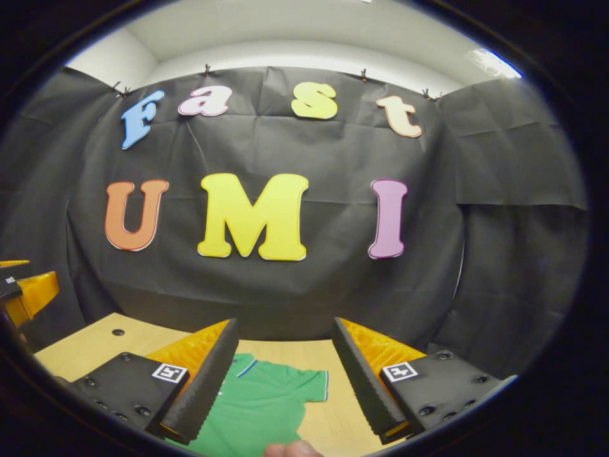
So which is further, the spot at (265, 357) or the spot at (443, 164)? The spot at (443, 164) is further away.
Please compute the straight-line distance between the spot at (179, 108) and the spot at (443, 164). Report lengths in cm. Looks like 119.8 centimetres.
Estimate the true distance between the spot at (265, 357) and the spot at (146, 144). Report lengths in cm. It comes to 98.0 centimetres.
i need the depth for the spot at (179, 108)
Report lengths in cm. Its depth is about 58.8 centimetres.
Tell me which of the spot at (146, 144) and the spot at (230, 374) sits nearer to the lens. It looks like the spot at (230, 374) is nearer.
